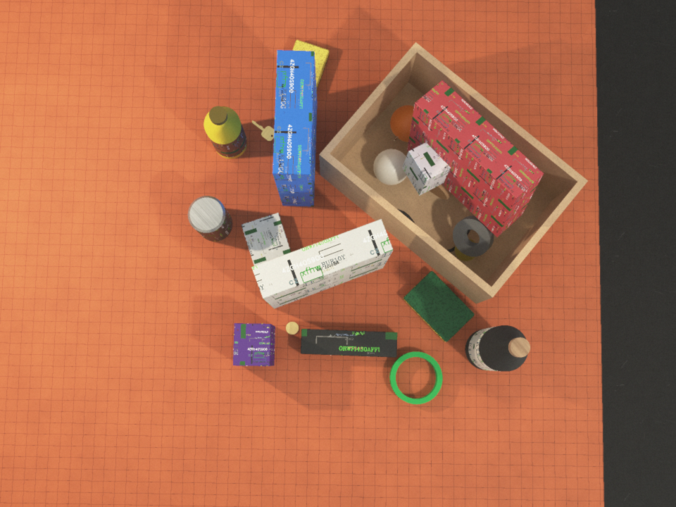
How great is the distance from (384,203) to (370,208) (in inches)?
4.06

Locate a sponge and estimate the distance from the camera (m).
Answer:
[439,306], 1.619 m

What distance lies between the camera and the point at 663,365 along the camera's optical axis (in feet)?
7.604

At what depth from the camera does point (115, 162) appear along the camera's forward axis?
1671 mm

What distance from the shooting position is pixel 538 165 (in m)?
1.571

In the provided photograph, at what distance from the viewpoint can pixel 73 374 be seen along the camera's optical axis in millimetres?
1623

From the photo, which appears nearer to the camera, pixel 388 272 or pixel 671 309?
pixel 388 272

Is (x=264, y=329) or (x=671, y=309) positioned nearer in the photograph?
(x=264, y=329)

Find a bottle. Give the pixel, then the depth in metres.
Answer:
(225, 132), 1.521 metres

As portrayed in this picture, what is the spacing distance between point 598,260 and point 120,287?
2.942ft

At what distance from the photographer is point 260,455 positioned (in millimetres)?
1608

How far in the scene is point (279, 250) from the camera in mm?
1625

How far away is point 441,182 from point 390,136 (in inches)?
7.00

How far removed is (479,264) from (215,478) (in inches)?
24.60

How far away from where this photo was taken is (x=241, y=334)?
151.0 cm

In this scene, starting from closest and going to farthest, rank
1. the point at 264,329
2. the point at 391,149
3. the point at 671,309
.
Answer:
1. the point at 264,329
2. the point at 391,149
3. the point at 671,309

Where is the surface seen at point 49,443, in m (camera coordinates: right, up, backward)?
(-0.526, -0.347, -1.607)

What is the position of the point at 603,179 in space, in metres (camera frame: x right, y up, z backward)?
(0.717, 0.198, -2.376)

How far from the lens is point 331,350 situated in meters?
1.593
